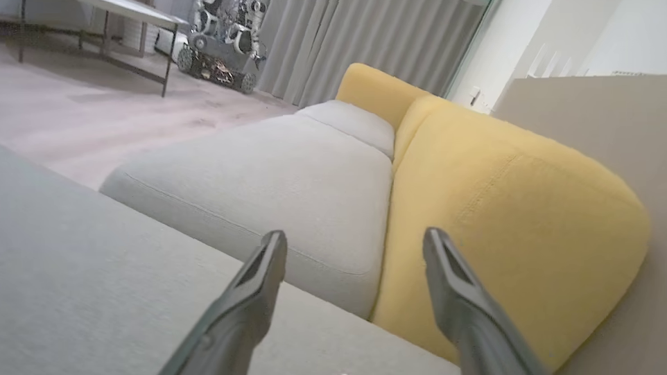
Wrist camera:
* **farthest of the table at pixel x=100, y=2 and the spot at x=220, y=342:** the table at pixel x=100, y=2
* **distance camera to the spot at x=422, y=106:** 71.7 inches
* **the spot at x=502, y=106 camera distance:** 63.0 inches
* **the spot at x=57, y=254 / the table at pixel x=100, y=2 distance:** 78.8 inches
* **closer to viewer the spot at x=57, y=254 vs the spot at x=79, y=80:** the spot at x=57, y=254
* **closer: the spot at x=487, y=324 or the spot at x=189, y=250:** the spot at x=487, y=324
